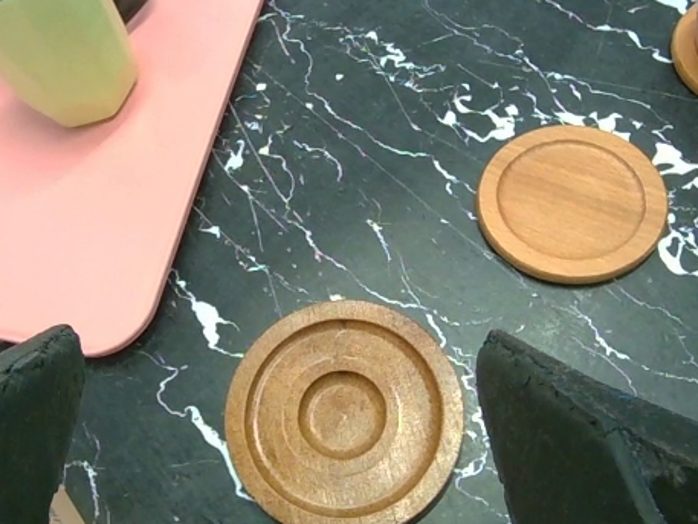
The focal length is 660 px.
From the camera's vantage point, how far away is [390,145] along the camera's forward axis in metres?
0.38

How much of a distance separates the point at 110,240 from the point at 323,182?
12.5 cm

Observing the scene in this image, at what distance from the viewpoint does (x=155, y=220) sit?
369mm

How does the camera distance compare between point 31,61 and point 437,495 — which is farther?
point 31,61

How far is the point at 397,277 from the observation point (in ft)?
1.11

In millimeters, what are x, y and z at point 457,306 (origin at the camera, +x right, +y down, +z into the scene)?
(52, 22, 328)

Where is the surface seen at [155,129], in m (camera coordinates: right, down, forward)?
(-0.121, -0.082, 0.400)

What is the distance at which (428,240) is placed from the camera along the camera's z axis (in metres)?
0.35

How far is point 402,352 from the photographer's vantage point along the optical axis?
312mm

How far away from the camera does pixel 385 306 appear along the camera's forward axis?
0.33m

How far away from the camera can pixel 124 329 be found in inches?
13.37

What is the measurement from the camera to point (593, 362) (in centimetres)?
30.8

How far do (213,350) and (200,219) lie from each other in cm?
8.0

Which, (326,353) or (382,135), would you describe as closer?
(326,353)

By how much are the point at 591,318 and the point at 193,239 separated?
209mm

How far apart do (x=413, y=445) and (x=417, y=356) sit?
0.04 metres

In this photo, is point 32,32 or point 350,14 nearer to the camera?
point 32,32

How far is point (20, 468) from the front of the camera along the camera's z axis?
0.11m

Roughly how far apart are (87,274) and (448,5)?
272mm

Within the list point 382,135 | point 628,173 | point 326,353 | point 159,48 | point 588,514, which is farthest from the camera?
point 159,48

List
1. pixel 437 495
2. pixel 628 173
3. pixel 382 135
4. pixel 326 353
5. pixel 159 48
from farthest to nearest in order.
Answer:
pixel 159 48, pixel 382 135, pixel 628 173, pixel 326 353, pixel 437 495

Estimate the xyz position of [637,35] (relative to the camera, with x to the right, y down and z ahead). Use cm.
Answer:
(16.2, -12.8, 38.7)

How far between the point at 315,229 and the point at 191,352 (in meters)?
0.09
